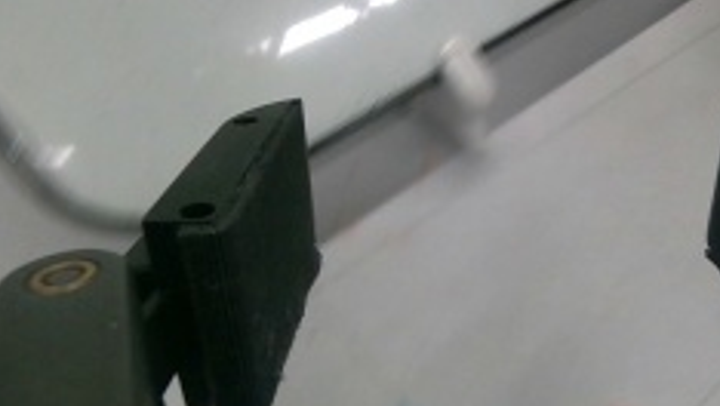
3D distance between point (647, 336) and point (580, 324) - 1.9 centimetres
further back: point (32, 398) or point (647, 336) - point (647, 336)
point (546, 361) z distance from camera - 17.2 centimetres
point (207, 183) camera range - 8.8 centimetres
